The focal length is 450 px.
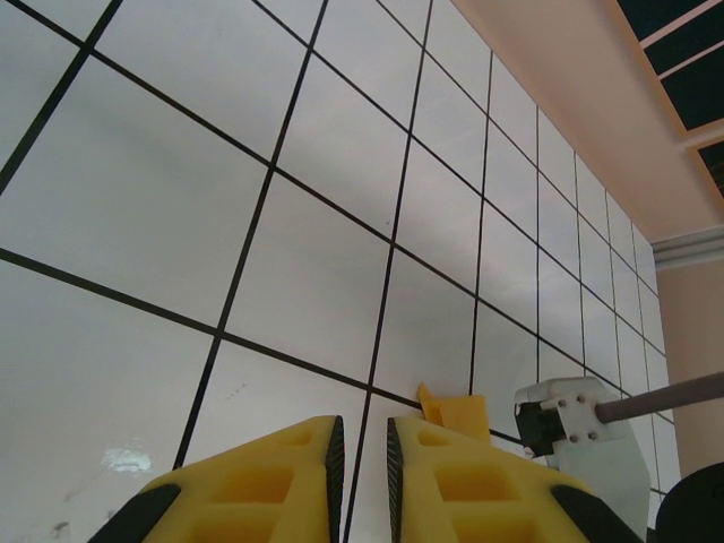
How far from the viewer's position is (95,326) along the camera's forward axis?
0.18 meters

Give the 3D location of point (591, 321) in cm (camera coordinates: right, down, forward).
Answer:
(26.8, 5.5, 51.6)

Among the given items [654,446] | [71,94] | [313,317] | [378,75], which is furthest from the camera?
[654,446]

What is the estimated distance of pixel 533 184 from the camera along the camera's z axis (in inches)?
19.21

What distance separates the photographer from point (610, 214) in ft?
2.13

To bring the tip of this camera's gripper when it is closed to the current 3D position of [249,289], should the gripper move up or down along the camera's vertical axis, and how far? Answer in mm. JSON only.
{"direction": "up", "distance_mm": 27}

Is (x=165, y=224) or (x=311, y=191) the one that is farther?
(x=311, y=191)

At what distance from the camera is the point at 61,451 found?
0.16 metres

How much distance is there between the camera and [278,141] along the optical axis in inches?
10.28

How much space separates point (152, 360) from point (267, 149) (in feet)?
0.43

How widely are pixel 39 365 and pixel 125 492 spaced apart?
5.9 cm

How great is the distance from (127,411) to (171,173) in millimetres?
108

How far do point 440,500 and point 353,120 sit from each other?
0.938 ft

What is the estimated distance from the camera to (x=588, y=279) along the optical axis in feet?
1.77

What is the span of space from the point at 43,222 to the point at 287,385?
5.10 inches

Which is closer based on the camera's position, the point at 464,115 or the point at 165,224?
the point at 165,224

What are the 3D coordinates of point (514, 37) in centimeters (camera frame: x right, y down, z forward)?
(17.1, -26.3, 49.3)

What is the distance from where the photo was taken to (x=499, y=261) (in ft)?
1.32

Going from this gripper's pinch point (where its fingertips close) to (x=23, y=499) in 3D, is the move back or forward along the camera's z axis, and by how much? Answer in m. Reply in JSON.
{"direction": "forward", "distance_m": 0.058}

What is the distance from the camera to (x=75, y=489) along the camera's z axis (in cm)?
16.1

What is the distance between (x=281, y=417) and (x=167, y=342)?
2.66 inches

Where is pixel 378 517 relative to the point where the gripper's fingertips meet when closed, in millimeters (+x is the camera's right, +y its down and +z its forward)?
(9, 103, 157)

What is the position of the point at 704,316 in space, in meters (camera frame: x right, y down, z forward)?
(0.559, 0.068, 0.719)

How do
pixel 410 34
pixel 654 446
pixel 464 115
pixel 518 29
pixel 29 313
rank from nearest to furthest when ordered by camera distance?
1. pixel 29 313
2. pixel 410 34
3. pixel 464 115
4. pixel 518 29
5. pixel 654 446

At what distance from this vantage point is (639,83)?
0.53m

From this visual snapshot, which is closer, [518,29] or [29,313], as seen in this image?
[29,313]

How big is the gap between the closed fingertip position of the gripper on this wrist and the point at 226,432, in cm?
13.2
